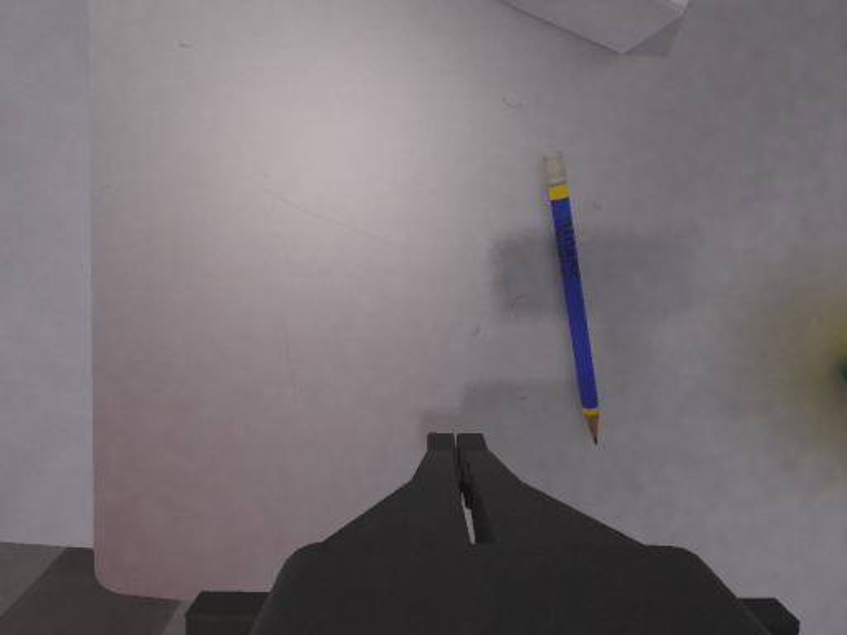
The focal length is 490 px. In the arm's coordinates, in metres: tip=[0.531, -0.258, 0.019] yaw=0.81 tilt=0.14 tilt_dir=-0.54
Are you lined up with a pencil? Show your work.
Pencil: pixel (573, 286)
Where the gripper would land: (439, 356)
Offset right in the picture ≈ 0.060 m
Offset up in the picture ≈ 0.036 m
Picture right, in the arm's axes = (cos(yaw), sin(yaw)) = (cos(0.81), sin(0.81)) = (0.689, 0.724)
Picture up, in the arm's axes = (-sin(yaw), cos(yaw)) = (-0.724, 0.689)
Move = offset right × picture right + offset up × picture up = 0.060 × (0.689, 0.724) + 0.036 × (-0.724, 0.689) = (0.015, 0.068) m
Target = tip + move = (0.531, -0.258) + (0.015, 0.068) = (0.546, -0.190) m
Length of the move = √(0.015² + 0.068²) = 0.070 m
Lined up (within 0.02 m)? 0.070 ≥ 0.02, so no
